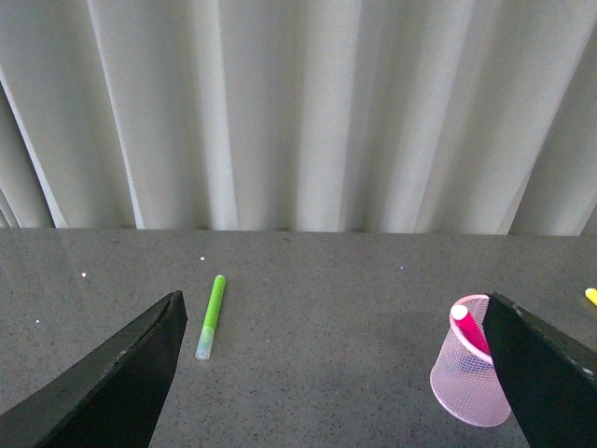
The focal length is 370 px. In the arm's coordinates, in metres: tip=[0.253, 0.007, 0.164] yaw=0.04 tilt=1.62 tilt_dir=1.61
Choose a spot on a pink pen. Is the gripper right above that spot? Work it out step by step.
Pink pen: at (465, 322)
Going straight down, the gripper lands: below the picture
Offset right in the picture ≈ 0.158 m
Offset up in the picture ≈ 0.193 m
Picture right, in the arm's axes = (cos(yaw), sin(yaw)) = (cos(0.04), sin(0.04)) = (0.999, 0.040)
Picture up, in the arm's axes = (-sin(yaw), cos(yaw)) = (-0.040, 0.999)
Move = offset right × picture right + offset up × picture up = 0.158 × (0.999, 0.040) + 0.193 × (-0.040, 0.999) = (0.150, 0.199) m
Target = tip + move = (0.253, 0.007) + (0.150, 0.199) = (0.403, 0.206) m
Length of the move = √(0.150² + 0.199²) = 0.249 m
Lined up (within 0.02 m)? 0.249 ≥ 0.02, so no
